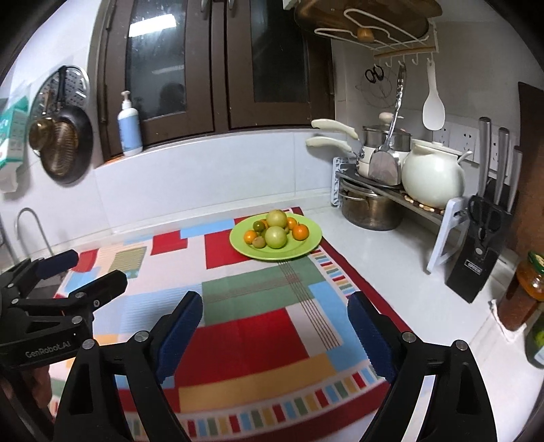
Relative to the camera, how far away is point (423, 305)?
0.965ft

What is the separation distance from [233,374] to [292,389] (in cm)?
7.9

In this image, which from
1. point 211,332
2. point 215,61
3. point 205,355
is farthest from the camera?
point 215,61

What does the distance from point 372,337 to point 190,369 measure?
257mm

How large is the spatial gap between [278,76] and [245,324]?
65.9cm

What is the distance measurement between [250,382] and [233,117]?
62.0 centimetres

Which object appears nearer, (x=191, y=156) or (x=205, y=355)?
(x=205, y=355)

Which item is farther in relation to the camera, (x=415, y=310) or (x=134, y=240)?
(x=134, y=240)

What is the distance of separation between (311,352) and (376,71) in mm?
715

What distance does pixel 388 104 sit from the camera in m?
0.460

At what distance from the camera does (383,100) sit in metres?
0.465

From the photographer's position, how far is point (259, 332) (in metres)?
0.288

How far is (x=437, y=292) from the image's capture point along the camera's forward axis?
1.031 ft

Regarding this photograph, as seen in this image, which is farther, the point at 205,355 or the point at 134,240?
the point at 134,240

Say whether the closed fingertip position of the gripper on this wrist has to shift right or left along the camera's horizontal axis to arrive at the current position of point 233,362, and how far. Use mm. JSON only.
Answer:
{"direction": "left", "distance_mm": 57}

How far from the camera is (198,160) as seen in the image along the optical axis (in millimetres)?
505

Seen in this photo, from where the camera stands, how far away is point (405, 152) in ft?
1.401

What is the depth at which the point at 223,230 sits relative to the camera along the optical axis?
561 millimetres

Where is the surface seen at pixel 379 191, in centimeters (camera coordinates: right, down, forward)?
(24.9, -10.1, 45.0)

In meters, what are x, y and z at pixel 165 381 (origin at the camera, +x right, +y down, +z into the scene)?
(-0.149, 0.201, 0.203)

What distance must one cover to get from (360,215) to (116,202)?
68.7cm

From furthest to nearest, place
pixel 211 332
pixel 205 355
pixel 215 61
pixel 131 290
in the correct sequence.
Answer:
1. pixel 215 61
2. pixel 131 290
3. pixel 211 332
4. pixel 205 355

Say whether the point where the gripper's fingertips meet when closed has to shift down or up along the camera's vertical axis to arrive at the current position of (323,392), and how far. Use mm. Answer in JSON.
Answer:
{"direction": "down", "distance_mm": 157}

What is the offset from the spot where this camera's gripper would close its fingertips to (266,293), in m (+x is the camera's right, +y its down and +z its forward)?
(-0.017, 0.068, 0.229)

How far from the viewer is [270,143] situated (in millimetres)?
545

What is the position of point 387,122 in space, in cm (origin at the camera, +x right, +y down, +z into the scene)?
(29.9, -29.7, 44.6)

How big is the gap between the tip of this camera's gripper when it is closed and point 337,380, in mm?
187
